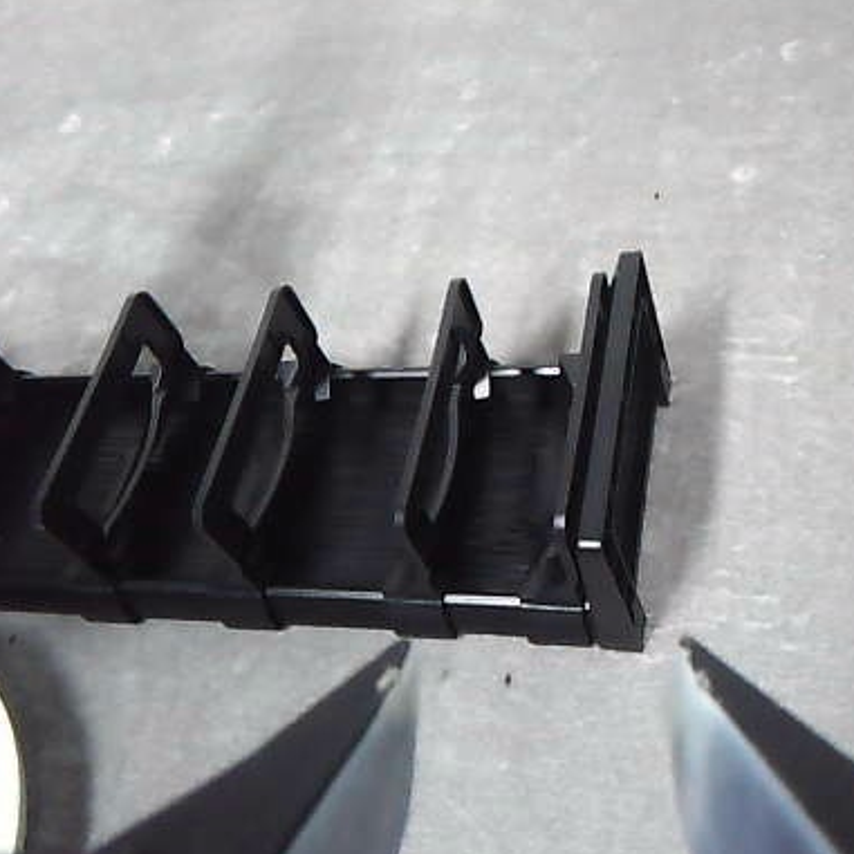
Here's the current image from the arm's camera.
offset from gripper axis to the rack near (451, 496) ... left 1 in, down 3 in
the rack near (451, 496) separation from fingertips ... 10 in
